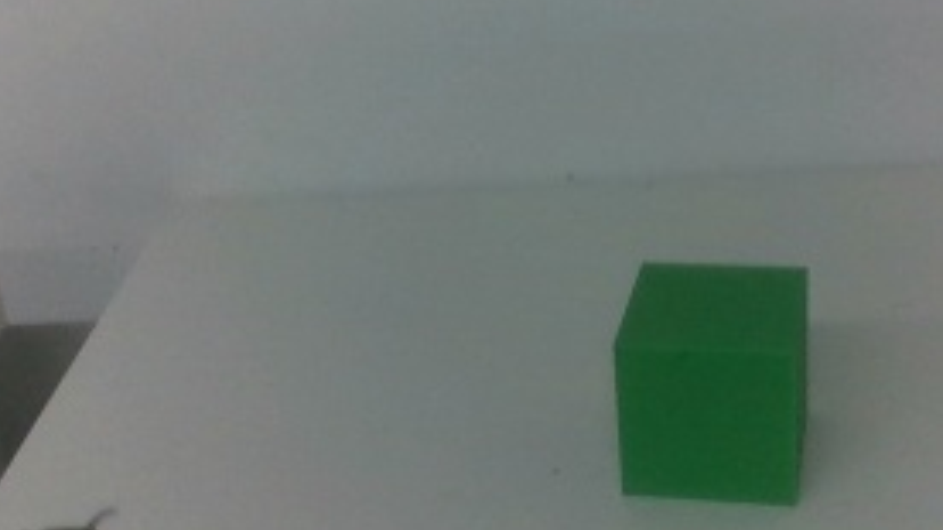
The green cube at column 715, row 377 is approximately 5.2 cm in width.
